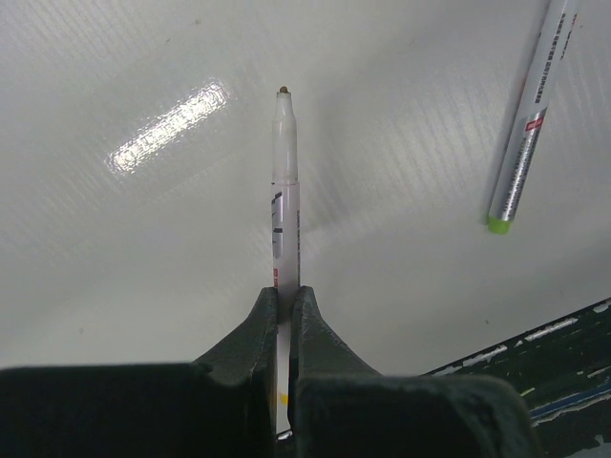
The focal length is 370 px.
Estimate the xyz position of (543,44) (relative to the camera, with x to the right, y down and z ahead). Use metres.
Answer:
(0.088, -0.071, 0.139)

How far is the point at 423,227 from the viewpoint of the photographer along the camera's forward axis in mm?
176

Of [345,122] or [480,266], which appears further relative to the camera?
[480,266]

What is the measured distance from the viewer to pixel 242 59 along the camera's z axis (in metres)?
0.142

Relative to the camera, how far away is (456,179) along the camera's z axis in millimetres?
165

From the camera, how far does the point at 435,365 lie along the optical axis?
21.6cm

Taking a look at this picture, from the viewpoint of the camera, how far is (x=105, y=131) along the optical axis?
0.152m

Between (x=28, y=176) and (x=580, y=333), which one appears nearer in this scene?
(x=28, y=176)

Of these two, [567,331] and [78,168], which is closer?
[78,168]

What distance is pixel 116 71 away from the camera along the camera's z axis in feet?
0.466

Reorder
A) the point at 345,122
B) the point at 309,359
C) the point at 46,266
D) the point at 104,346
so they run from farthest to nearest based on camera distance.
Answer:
the point at 104,346, the point at 46,266, the point at 345,122, the point at 309,359

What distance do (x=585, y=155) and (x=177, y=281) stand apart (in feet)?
0.651

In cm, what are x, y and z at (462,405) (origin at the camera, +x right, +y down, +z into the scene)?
(1.4, 1.6, 3.4)

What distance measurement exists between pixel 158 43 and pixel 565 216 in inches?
7.62

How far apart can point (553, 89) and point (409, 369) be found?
0.526 ft

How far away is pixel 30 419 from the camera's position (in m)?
0.032

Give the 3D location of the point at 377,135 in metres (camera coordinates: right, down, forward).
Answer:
(0.028, -0.041, 0.156)

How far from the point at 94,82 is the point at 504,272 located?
205 millimetres

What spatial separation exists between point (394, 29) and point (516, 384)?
0.680 feet

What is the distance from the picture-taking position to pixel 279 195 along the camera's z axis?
0.133 m

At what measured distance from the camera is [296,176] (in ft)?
0.438

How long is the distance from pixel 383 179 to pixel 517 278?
9.2 cm

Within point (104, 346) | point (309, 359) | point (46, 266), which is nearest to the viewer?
point (309, 359)
